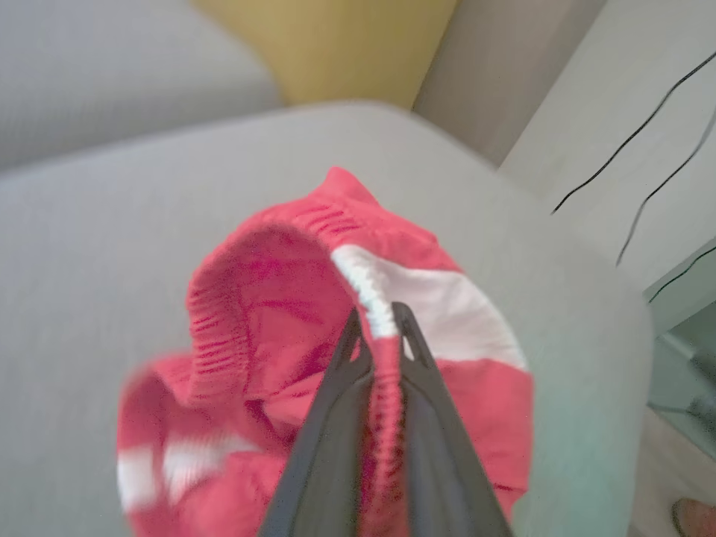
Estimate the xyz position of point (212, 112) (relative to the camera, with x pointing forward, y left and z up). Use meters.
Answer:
(0.518, 0.200, 0.214)

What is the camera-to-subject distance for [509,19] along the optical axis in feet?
2.035

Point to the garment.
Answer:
[259,298]

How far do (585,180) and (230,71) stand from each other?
80.0cm

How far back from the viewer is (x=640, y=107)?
730 mm

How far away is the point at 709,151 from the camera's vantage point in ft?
2.248

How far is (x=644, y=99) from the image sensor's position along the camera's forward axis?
0.718 m

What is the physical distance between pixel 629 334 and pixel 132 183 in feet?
1.626

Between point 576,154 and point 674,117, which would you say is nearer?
point 674,117

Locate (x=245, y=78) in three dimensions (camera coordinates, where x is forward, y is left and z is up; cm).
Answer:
(56.6, 16.8, 28.6)

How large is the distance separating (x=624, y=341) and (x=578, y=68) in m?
0.681

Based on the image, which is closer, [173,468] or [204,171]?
[173,468]

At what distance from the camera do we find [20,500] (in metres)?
0.140

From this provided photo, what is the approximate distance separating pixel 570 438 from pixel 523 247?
21.7cm

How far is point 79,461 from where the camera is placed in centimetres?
15.5

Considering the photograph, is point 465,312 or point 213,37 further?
point 213,37

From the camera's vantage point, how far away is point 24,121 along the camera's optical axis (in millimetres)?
363

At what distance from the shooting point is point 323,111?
0.498m
